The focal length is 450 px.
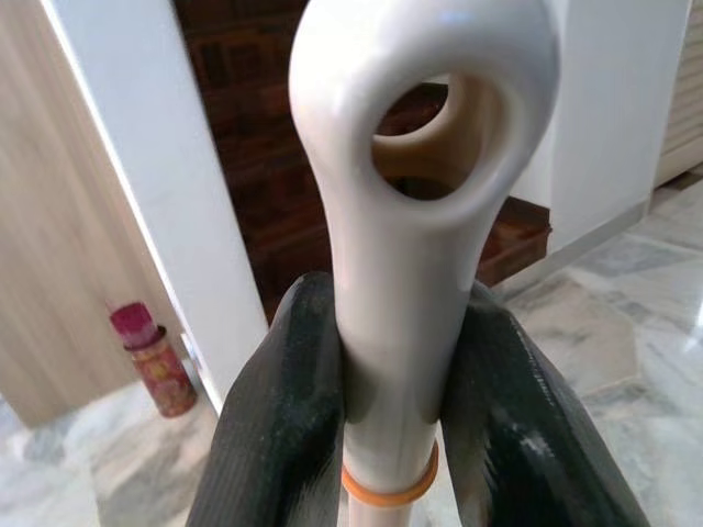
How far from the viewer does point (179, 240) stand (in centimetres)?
78.4

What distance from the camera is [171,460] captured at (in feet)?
3.356

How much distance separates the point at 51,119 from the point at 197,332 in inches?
22.02

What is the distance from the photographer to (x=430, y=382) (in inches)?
2.88

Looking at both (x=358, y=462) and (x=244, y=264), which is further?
(x=244, y=264)

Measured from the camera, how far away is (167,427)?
1.110m

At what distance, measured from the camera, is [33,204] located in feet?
3.203

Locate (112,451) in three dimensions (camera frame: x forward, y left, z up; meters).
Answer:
(1.067, 0.590, -0.455)

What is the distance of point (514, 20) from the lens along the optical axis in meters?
0.055

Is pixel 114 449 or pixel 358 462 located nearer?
pixel 358 462

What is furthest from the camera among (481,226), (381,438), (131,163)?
(131,163)

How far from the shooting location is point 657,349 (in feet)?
3.625

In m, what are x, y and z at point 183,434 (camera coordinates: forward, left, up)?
(1.085, 0.425, -0.420)

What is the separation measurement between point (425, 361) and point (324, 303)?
19mm

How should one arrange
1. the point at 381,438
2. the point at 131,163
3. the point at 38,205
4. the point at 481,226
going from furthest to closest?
1. the point at 38,205
2. the point at 131,163
3. the point at 381,438
4. the point at 481,226

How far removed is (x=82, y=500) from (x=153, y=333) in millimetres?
378

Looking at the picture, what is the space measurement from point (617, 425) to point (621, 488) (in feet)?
3.490

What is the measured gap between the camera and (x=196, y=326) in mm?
847

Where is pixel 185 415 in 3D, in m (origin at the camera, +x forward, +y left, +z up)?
(1.135, 0.442, -0.391)

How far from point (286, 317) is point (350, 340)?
1.2cm

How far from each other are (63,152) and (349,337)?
113.5 centimetres

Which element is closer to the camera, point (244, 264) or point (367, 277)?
point (367, 277)

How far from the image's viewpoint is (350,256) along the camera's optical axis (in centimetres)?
6.1
